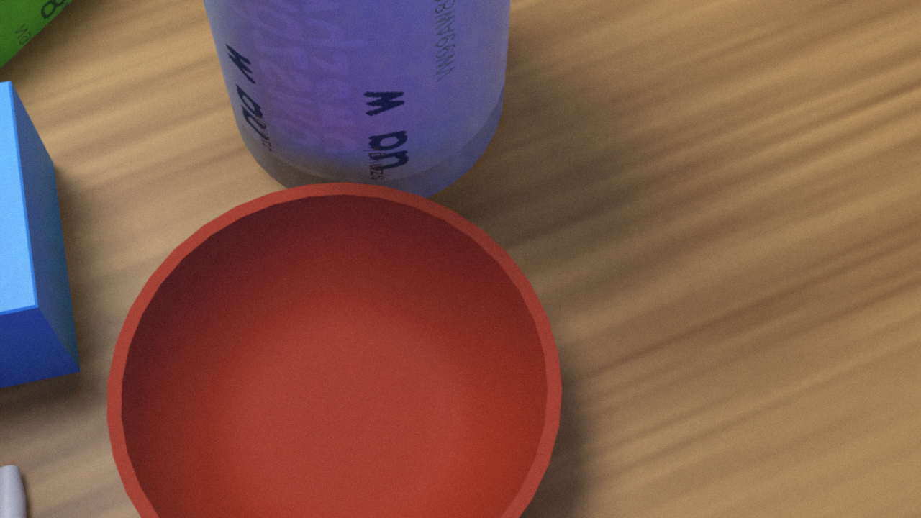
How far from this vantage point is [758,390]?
348 mm

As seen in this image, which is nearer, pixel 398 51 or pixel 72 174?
pixel 398 51

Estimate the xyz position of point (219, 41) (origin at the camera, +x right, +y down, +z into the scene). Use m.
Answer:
(-0.052, -0.047, 0.328)

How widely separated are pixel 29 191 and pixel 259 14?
0.072m

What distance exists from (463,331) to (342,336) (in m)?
0.028

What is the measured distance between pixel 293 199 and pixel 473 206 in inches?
2.01

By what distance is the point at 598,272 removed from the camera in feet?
1.180

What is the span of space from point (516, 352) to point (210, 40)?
0.396 ft

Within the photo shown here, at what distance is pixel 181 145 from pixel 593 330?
0.364 feet

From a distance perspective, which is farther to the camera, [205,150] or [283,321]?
[205,150]

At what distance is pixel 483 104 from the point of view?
0.349 metres

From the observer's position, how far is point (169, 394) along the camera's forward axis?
331mm

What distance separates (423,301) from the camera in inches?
13.63

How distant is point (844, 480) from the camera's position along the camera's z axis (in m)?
0.339

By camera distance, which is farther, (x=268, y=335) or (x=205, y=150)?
(x=205, y=150)

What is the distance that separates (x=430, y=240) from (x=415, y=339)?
25mm

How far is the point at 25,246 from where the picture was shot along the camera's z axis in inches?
12.49

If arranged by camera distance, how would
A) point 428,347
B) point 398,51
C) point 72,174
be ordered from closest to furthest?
point 398,51, point 428,347, point 72,174

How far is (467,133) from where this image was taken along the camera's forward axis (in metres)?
0.352

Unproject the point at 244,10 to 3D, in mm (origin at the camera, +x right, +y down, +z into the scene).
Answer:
(-43, -49, 298)

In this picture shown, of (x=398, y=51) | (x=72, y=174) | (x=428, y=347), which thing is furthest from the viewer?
(x=72, y=174)

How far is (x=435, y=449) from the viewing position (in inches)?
13.29

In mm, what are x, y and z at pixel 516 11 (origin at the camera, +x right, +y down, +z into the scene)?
(14, -64, 389)
